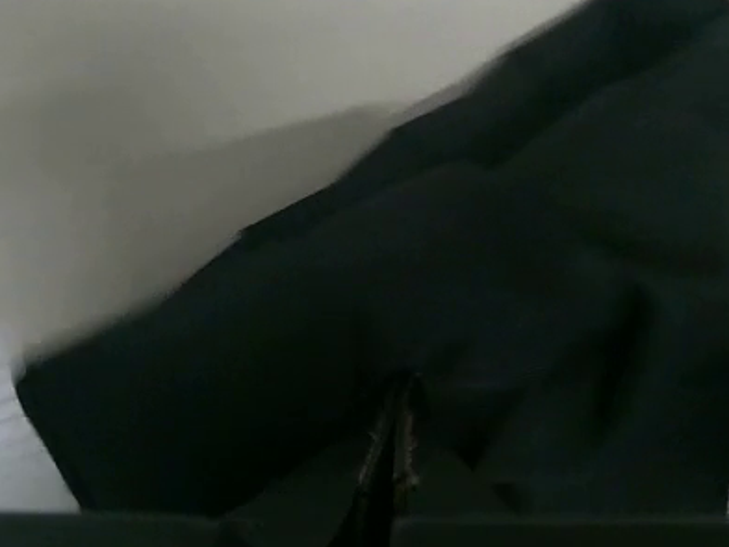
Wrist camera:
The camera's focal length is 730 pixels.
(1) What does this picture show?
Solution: A blurry, dim close-up shows a large piece of dark, creased fabric against a pale surface, with a dark gripper at the bottom edge.
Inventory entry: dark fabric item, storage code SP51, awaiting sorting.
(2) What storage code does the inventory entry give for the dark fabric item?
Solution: The storage code given is SP51.
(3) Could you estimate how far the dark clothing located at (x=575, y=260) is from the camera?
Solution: Its depth is about 0.200 metres.
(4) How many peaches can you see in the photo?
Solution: There are no peaches in the photo.
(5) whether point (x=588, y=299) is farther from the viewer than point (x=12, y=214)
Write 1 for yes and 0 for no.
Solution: 1
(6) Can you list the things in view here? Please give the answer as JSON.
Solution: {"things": ["dark fabric", "pale surface", "dark gripper"]}
